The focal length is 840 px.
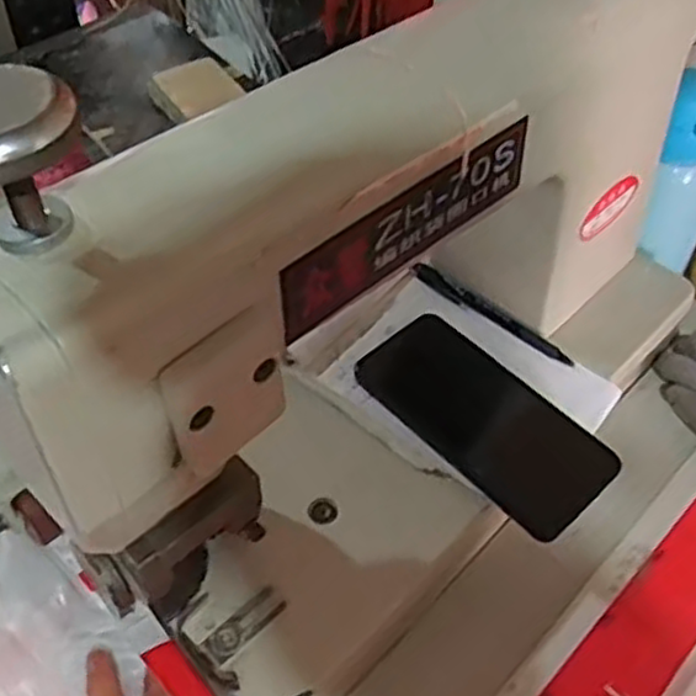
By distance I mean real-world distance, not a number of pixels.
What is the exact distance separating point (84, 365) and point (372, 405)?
28.0 cm

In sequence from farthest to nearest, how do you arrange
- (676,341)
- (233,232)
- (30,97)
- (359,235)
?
(676,341)
(359,235)
(233,232)
(30,97)

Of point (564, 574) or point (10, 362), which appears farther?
point (564, 574)

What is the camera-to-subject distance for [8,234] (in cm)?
29.7

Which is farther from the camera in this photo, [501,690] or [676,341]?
[676,341]

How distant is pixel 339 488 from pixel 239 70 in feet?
3.713

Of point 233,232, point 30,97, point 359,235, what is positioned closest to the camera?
point 30,97

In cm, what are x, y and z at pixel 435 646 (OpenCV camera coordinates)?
(4.9, 16.6, 47.7)

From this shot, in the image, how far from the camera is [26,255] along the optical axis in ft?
0.981

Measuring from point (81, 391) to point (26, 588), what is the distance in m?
0.223

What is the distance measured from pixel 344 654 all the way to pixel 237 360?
0.675ft

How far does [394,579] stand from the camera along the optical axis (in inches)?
18.85

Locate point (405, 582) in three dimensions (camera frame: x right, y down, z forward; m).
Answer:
(0.033, 0.131, 0.479)

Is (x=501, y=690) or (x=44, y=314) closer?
(x=44, y=314)

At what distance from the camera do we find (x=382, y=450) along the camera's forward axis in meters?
0.528

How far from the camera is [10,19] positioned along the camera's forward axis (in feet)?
4.992

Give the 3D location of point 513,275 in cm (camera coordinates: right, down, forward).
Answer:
(11.2, -5.0, 56.7)

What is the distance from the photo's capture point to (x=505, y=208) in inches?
21.12

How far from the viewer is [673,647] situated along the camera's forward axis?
50.2 centimetres

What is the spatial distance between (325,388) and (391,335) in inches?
2.54

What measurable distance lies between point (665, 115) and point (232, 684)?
1.451 ft

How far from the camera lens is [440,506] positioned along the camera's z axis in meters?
0.502

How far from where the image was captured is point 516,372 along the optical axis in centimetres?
55.7
